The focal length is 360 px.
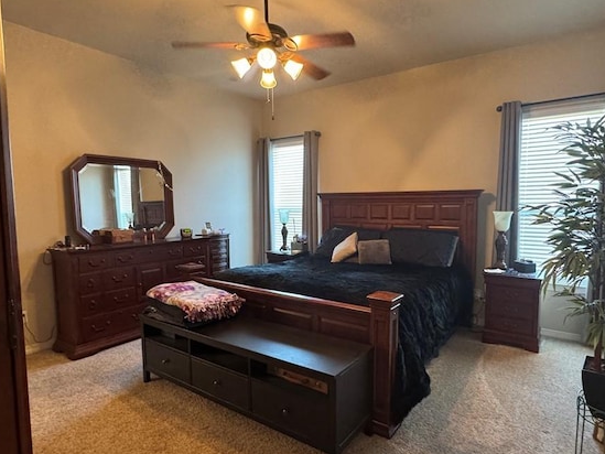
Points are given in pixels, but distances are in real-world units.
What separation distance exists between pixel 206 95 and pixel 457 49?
320 centimetres

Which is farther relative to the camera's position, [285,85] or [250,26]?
[285,85]

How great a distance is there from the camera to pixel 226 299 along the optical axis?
2723mm

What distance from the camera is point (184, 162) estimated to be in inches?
190

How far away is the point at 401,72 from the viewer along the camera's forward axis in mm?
4465

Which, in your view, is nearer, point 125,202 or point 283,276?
point 283,276

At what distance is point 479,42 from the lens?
3630mm

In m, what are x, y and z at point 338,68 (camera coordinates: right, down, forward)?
(0.45, -1.90, 4.41)

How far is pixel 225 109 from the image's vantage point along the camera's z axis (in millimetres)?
5310

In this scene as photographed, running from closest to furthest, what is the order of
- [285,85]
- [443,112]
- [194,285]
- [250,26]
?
1. [250,26]
2. [194,285]
3. [443,112]
4. [285,85]

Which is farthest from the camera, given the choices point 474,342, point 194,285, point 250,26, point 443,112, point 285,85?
point 285,85

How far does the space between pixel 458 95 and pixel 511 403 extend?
3209mm

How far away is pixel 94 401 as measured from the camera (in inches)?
104

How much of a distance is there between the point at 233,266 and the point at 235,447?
3.58 meters

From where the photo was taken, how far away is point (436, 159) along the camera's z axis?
429cm

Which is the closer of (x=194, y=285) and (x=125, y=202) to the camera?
(x=194, y=285)

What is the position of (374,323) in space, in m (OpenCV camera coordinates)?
(0.43, 0.58, 2.15)

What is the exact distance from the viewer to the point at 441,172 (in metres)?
4.26

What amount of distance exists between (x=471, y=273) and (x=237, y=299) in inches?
104

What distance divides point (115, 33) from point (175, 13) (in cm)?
83

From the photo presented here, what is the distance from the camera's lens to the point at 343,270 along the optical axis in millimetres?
3534

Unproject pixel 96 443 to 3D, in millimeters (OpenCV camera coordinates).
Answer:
(-1229, 1297, 2188)

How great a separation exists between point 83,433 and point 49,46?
135 inches
